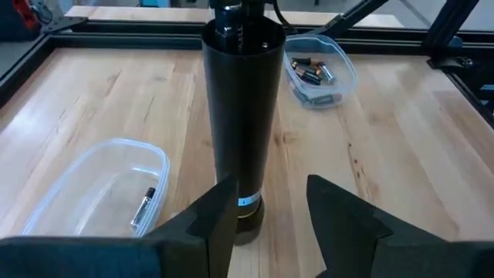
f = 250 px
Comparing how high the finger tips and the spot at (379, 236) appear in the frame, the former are higher.
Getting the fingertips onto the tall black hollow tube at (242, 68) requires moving 13 millimeters to the left, 48 millimeters up and 20 millimeters forward.
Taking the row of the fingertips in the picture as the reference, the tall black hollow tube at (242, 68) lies above it.
